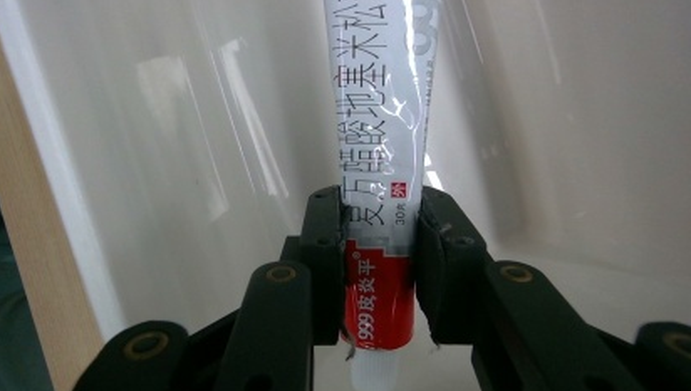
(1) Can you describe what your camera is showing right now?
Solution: My two black gripper fingers are holding a tube printed with Chinese characters, with its translucent white cap pointing toward the bottom of the view. Behind it is a glossy, pale surface with light reflecting off it. A strip of light wood-coloured material runs along the left side.
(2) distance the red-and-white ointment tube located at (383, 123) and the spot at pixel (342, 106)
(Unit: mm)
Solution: Around 10mm, point to point.
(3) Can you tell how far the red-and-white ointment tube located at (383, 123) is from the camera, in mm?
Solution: Approximately 84mm.
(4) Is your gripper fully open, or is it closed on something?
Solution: Closed on something
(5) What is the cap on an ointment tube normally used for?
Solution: Sealing the tube's opening
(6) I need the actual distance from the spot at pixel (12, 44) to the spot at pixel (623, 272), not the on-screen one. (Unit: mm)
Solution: The distance is about 378mm.
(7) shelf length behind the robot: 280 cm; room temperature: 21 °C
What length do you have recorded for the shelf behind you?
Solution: The shelf behind me is recorded as 280 cm long.
